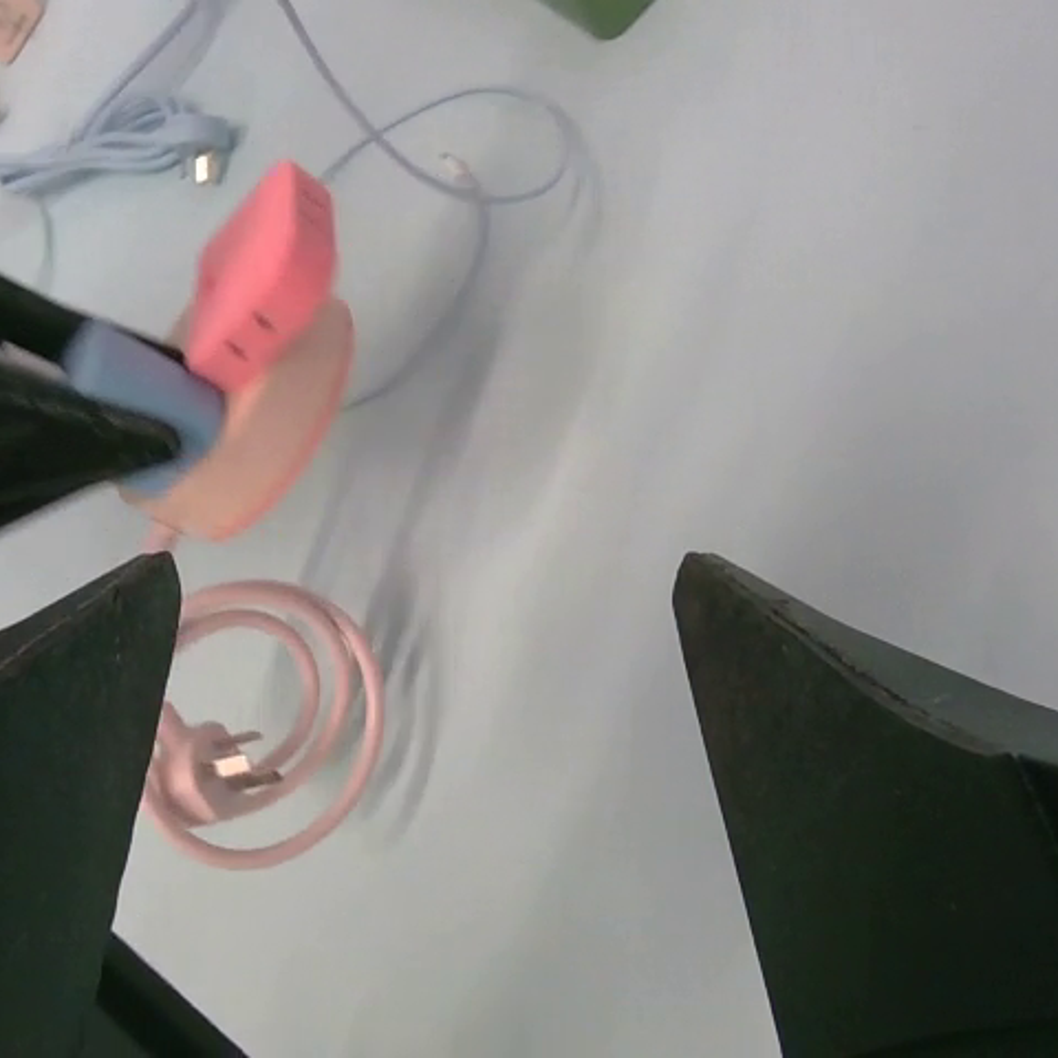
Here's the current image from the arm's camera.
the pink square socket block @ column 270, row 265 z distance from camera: 27.0cm.
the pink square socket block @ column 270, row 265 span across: 6.7cm.
